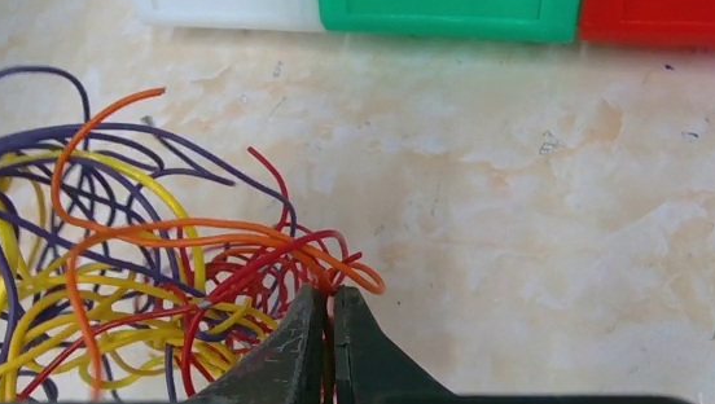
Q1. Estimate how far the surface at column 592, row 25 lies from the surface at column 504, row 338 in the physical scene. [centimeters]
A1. Close to 13.6 cm.

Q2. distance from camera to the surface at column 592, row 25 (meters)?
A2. Maybe 0.236 m.

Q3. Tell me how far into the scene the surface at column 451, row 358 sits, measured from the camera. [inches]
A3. That's 9.4 in.

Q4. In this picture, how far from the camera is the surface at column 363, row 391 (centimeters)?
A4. About 7.7 cm from the camera.

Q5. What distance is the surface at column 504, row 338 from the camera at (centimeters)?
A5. Close to 23.6 cm.

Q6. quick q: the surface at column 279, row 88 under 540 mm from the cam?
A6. Yep

